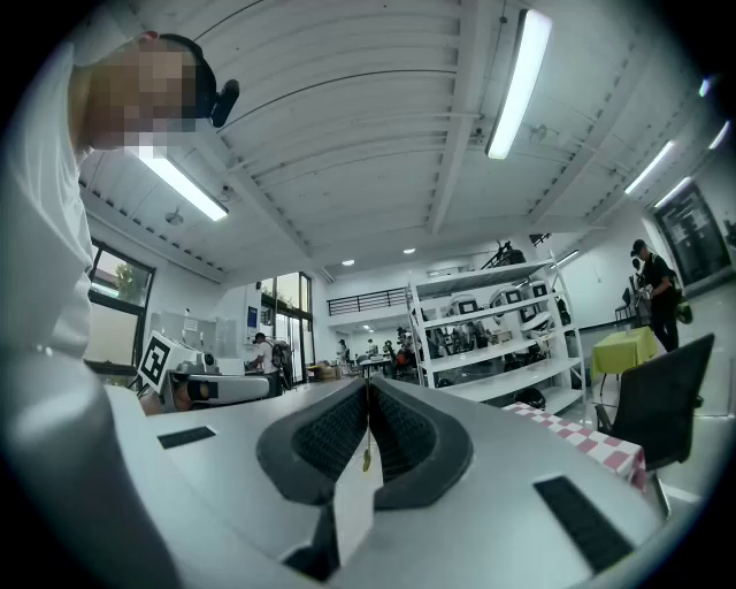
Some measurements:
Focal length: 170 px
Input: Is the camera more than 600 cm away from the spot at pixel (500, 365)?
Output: no
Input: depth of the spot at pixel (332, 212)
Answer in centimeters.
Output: I'd say 200.0 cm.
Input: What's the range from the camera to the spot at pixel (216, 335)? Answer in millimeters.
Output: Depth: 2154 mm.
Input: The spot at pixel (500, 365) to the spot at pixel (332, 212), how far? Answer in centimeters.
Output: My estimate is 528.4 cm.
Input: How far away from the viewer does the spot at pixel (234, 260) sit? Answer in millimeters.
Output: I'd say 2507 mm.
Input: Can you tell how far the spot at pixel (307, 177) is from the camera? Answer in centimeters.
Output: About 147.1 cm.
